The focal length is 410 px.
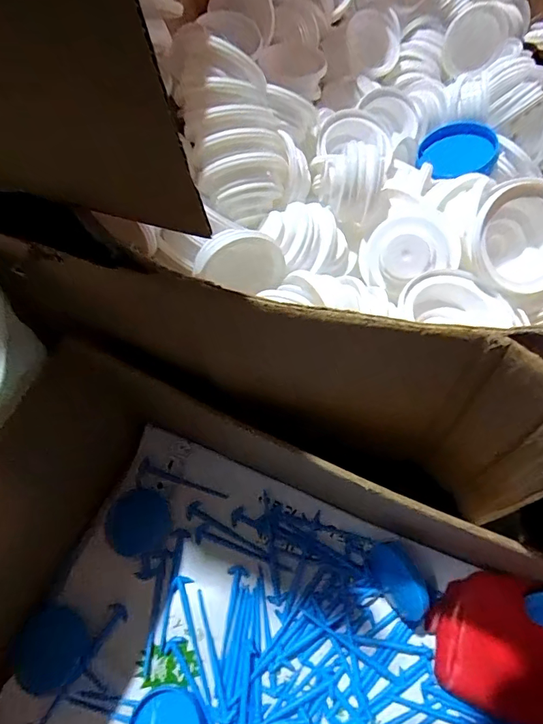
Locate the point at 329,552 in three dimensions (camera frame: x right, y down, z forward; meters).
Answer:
(0.073, 0.240, 0.518)

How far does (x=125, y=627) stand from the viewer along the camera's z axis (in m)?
0.493

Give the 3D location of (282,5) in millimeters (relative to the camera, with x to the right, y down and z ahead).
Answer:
(12, -407, 468)

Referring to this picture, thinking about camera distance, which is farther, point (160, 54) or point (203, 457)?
point (203, 457)

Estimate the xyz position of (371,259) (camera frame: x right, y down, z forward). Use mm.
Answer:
(77, -79, 315)

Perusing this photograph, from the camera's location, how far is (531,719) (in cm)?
42.2

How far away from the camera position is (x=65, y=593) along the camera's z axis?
1.684 feet

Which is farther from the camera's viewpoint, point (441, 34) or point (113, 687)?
point (441, 34)

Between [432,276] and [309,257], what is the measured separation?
0.302 feet

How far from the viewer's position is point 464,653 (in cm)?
43.8

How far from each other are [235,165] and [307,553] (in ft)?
1.479

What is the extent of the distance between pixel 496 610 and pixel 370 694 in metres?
0.168

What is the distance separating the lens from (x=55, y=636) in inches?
19.41

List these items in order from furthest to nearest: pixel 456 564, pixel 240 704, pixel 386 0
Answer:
pixel 386 0 > pixel 456 564 > pixel 240 704

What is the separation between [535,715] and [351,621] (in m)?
0.197

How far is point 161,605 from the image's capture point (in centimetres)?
50.3

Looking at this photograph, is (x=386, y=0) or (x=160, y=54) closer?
(x=160, y=54)

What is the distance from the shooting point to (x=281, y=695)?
0.455m

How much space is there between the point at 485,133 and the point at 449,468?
36.3 centimetres

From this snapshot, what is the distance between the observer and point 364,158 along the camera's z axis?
1.008ft

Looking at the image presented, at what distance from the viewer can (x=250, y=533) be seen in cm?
53.7

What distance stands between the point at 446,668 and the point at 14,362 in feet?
1.742

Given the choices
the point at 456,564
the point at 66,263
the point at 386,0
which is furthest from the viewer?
the point at 386,0
